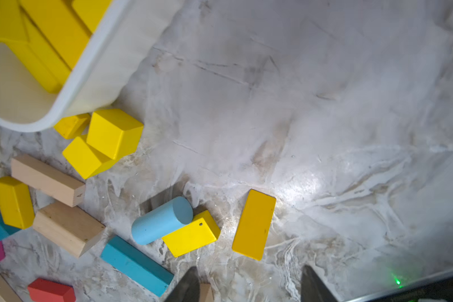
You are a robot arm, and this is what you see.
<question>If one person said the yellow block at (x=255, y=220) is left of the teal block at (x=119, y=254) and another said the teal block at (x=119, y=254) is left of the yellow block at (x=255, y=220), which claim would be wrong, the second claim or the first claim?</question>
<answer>The first claim</answer>
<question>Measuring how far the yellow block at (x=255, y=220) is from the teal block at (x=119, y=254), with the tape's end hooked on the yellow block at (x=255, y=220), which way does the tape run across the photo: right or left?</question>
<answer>Left</answer>
